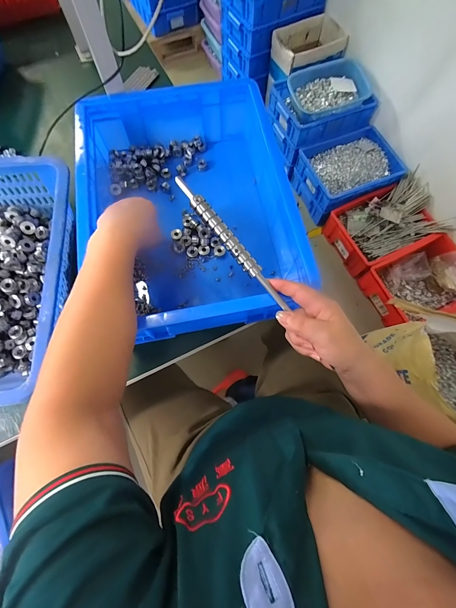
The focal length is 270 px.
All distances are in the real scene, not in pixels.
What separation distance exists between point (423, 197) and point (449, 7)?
2.119ft

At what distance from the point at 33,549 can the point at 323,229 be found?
1.453 m

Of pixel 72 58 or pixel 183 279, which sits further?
pixel 72 58

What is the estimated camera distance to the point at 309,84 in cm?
132.7

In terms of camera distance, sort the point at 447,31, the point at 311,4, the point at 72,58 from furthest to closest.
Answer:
the point at 311,4, the point at 447,31, the point at 72,58

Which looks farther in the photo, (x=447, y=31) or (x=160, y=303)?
(x=447, y=31)

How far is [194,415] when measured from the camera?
21.45 inches

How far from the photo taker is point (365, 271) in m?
1.227

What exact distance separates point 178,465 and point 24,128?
30.62 inches

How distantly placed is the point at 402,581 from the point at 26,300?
1.656 ft

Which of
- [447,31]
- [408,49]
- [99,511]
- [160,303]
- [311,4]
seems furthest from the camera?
[311,4]

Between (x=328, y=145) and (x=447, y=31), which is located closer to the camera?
(x=447, y=31)

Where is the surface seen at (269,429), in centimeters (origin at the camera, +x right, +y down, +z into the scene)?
(4.4, 13.2, 28.8)

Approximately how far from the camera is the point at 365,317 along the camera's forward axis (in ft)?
4.237

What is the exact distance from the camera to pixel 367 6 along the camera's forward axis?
4.219 feet

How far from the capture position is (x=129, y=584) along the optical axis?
157 mm

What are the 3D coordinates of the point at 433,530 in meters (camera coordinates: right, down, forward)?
(0.123, 0.136, 0.164)

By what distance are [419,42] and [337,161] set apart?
49.9 centimetres

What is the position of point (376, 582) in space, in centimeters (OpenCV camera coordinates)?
(8.2, 15.3, 15.0)

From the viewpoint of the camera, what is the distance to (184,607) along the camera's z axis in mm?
152

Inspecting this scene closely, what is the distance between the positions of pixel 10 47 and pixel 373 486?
41.99 inches

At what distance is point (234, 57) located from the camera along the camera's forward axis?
1.485m

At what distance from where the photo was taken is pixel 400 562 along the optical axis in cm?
15.9
